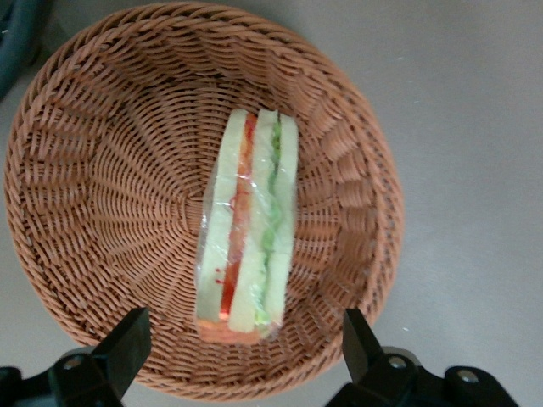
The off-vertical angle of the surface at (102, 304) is 31 deg.
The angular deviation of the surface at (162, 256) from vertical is 88 deg.
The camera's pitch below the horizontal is 74 deg.
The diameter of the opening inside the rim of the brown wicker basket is 0.273 m.
